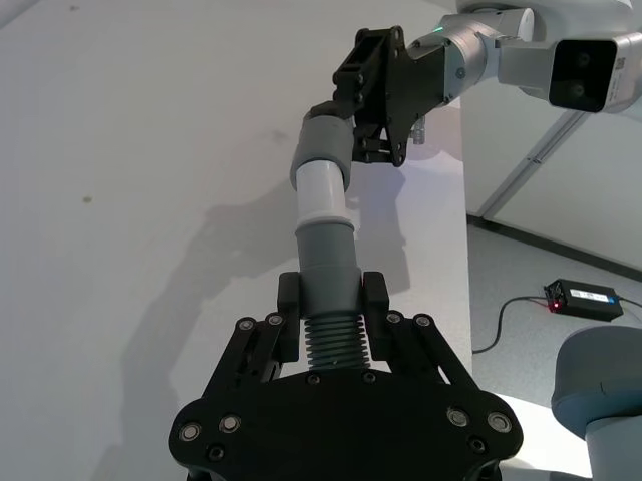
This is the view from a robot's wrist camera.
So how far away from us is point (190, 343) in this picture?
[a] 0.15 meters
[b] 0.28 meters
[b] 0.28 meters
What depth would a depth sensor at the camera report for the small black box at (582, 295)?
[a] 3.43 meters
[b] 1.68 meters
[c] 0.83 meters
[b] 1.68 meters
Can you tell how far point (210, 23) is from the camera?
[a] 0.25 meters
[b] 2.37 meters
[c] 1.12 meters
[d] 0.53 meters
[d] 0.53 meters
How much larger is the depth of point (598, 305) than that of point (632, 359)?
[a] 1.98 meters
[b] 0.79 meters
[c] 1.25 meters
[c] 1.25 meters
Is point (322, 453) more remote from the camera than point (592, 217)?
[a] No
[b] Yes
[a] No
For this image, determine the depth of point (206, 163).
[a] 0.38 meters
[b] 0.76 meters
[a] 0.38 meters
